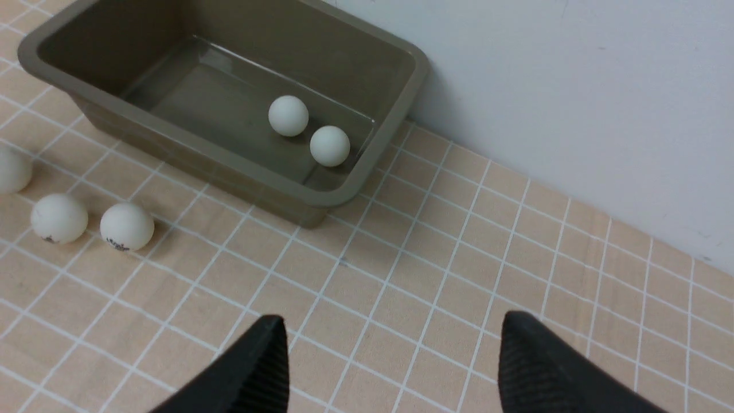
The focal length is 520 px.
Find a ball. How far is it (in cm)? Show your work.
Location: (59, 217)
Edges: (45, 240), (72, 197)
Span in pixels = sqrt((72 - 45)^2 + (240 - 197)^2) = 51 px
True span: about 3.9 cm
Distance from the camera = focal length * true span / span in pixels = 520 * 3.9 / 51 = 39.8 cm
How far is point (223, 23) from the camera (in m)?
0.586
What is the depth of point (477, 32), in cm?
49.8
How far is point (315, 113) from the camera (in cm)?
57.9
